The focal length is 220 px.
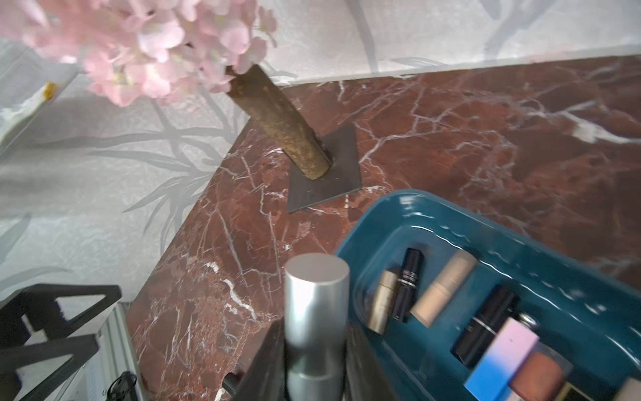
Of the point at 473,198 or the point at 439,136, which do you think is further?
the point at 439,136

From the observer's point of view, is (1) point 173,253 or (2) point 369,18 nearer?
(2) point 369,18

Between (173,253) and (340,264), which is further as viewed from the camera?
(173,253)

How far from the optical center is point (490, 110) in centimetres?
30.5

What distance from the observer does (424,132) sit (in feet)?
1.130

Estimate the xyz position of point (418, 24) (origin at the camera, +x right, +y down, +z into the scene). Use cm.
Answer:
(17.5, -27.5, 37.4)

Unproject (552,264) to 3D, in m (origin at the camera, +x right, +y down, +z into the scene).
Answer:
(0.183, 0.044, 0.172)

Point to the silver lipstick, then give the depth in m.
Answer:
(316,295), 0.071 m

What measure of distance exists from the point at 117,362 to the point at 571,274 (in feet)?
2.494

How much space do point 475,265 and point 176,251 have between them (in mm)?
614

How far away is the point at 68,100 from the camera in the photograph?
464 mm

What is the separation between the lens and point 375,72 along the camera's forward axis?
1.598 ft

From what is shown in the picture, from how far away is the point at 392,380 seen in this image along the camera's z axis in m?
0.214

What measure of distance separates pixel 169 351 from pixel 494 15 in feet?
2.431

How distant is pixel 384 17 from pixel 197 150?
0.558 metres

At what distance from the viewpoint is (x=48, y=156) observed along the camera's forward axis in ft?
1.516

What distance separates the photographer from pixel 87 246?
0.539 m

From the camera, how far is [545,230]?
22.5 cm
